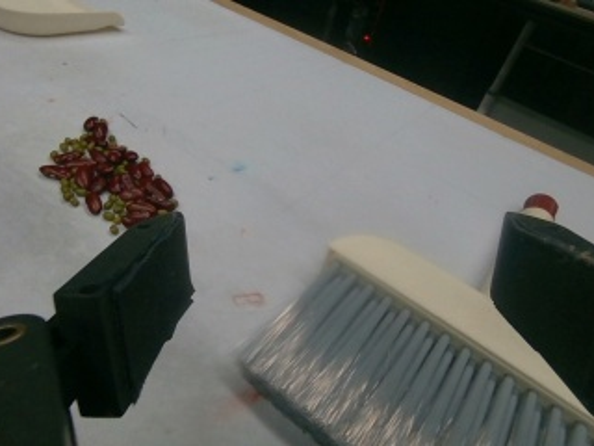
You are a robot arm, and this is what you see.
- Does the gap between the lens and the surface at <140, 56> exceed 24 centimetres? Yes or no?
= Yes
